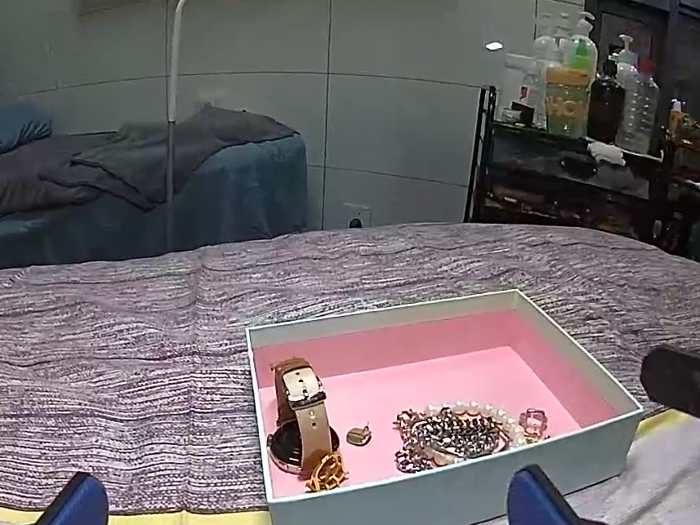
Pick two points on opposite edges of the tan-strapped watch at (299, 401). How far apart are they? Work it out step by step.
Physical size ≈ 6.4 cm
Opposite edges: (292, 359), (312, 474)
Size in pixels = √((312 − 292)² + (474 − 359)²) = 117 px
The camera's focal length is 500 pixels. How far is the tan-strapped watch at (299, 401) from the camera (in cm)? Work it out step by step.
Depth = focal length × physical size / size in pixels = 500 × 6.4 / 117 = 27.4 cm
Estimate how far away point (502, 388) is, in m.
0.329
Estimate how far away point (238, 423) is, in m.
0.320
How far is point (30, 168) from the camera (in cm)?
109.2
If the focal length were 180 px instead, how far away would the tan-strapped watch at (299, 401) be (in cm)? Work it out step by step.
Depth = focal length × physical size / size in pixels = 180 × 6.4 / 117 = 9.8 cm
